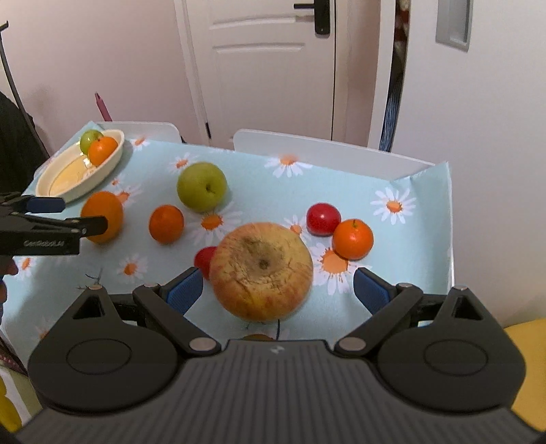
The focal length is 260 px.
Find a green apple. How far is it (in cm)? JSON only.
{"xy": [201, 187], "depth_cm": 24.8}
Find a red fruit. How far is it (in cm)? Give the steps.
Position in the image: (323, 216)
Opposite edges: (306, 219), (341, 219)
Span in the image = 341 − 306 = 35 px
Actual span ≈ 3.3 cm
Distance from the camera = focal length × actual span / span in the image = 260 × 3.3 / 35 = 24.5 cm
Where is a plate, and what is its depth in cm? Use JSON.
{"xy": [69, 176], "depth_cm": 35.8}
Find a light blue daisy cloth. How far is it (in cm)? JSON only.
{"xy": [408, 211], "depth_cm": 25.0}
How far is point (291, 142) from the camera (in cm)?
31.4
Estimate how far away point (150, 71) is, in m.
1.010
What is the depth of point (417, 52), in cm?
23.0
